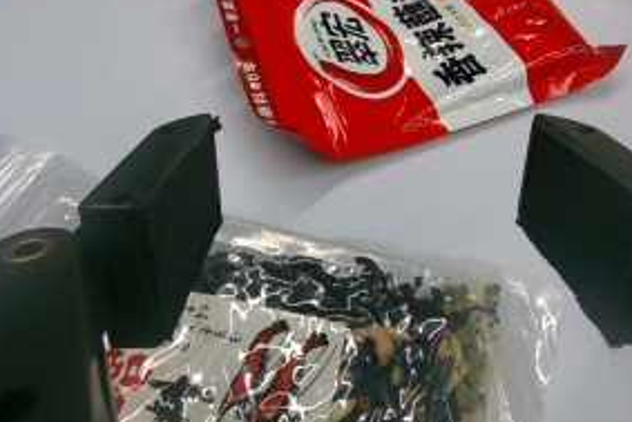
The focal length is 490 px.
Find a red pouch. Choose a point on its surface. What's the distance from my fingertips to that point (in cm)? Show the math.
Where the fingertips would meet: pixel (362, 149), depth: about 10.8 cm
Red pouch: pixel (396, 48), depth: about 29.4 cm
Forward = object depth - fingertip depth = 29.4 - 10.8 = 18.6 cm
Right of the fingertips: about 2.9 cm
Down from the fingertips: about -6.9 cm
Total distance = sqrt(forward^2 + right^2 + down^2) = sqrt(18.6^2 + 2.9^2 + (-6.9)^2) = 20.0 cm
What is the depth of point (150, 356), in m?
0.174
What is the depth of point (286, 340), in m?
0.180
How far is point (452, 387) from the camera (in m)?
0.179
